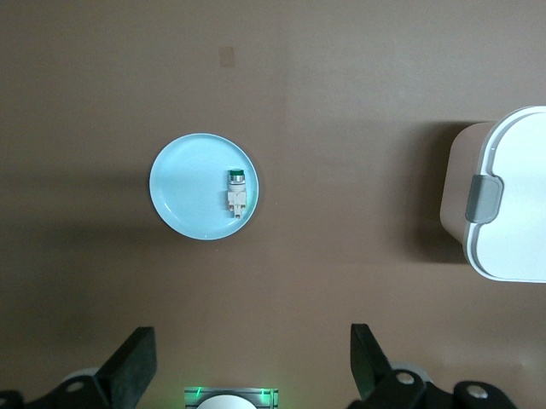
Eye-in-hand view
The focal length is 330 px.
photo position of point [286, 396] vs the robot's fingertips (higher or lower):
lower
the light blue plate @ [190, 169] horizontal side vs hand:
left
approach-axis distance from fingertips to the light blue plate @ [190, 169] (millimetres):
413
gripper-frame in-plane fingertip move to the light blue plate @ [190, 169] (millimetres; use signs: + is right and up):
[-137, 91]
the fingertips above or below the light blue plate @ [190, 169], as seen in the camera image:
below
